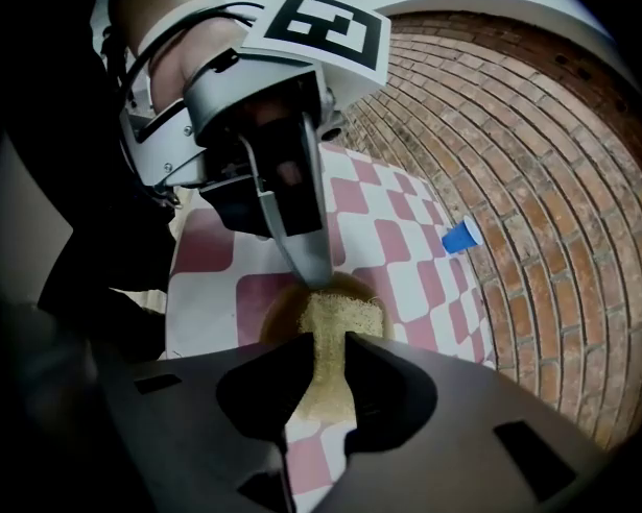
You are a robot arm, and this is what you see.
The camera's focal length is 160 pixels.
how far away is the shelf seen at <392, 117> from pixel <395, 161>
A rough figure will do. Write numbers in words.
Can't see any shelf
